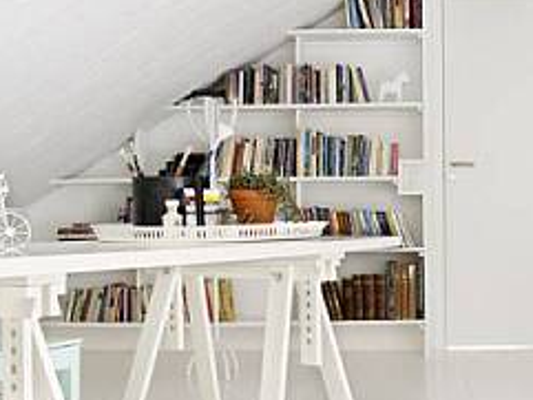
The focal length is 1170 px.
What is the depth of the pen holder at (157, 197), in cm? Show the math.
Endpoints: (131, 184), (191, 184)
Real size ≈ 15.5 cm
Size in the image = 191 − 131 = 60 px
Distance from the camera = focal length × real size ÷ size in the image = 1170 × 15.5 ÷ 60 = 302.2 cm
